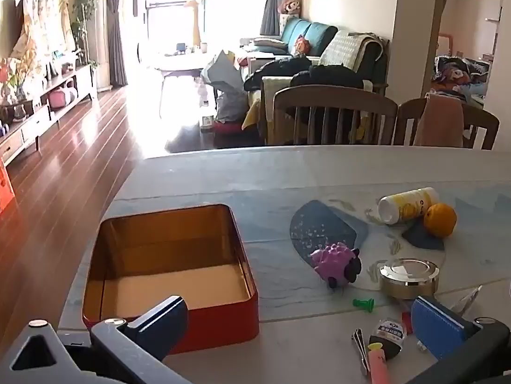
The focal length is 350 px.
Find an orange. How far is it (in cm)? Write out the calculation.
Pixel: (439, 221)
Opposite edges: (433, 234), (448, 204)
Size in the image = sqrt((448 - 433)^2 + (234 - 204)^2) = 34 px
Actual size ≈ 5.2 cm
Depth = focal length * actual size / size in the image = 350 * 5.2 / 34 = 53.5 cm
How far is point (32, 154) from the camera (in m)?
2.38
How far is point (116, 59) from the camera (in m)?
3.92
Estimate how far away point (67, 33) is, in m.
2.97
